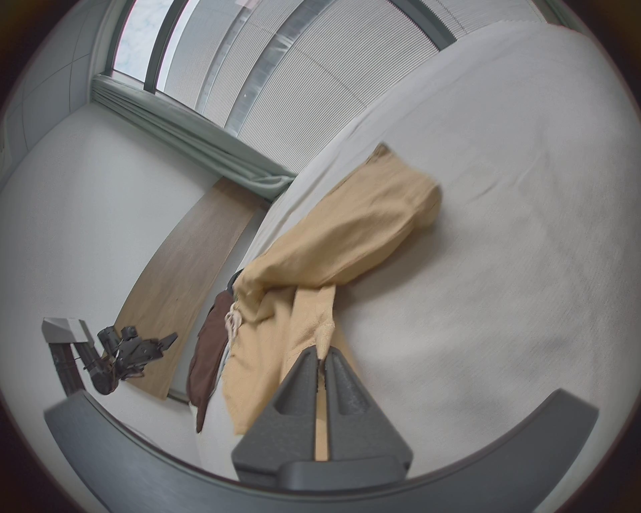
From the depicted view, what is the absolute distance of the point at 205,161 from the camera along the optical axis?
3.326 feet

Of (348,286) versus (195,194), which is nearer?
(348,286)

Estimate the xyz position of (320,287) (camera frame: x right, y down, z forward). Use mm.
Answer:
(1, 27, 155)

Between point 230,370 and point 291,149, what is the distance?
4.074 ft

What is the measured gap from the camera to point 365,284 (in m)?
0.147

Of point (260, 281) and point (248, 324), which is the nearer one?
point (260, 281)

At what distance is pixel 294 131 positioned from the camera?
0.966 meters

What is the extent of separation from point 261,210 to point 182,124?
0.900 metres

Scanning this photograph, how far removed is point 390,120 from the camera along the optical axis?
0.323 meters

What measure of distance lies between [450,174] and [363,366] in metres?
0.177

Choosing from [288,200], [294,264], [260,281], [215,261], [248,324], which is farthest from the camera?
[215,261]

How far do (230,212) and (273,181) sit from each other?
0.382 m

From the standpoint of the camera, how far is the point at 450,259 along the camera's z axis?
9.7cm

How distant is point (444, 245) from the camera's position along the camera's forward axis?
0.343 feet

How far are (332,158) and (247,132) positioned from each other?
89.8 centimetres

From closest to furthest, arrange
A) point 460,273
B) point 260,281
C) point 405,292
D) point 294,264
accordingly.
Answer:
point 460,273 → point 405,292 → point 294,264 → point 260,281

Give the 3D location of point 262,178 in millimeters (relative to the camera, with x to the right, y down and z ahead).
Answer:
(-402, -569, 1140)

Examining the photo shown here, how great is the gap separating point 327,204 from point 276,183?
1.028 metres

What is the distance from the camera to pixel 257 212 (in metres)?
1.269

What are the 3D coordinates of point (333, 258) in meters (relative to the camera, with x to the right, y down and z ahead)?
(0.012, 0.000, 0.148)

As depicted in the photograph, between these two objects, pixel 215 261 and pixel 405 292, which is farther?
pixel 215 261

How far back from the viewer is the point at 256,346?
0.257m

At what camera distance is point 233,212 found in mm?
1152
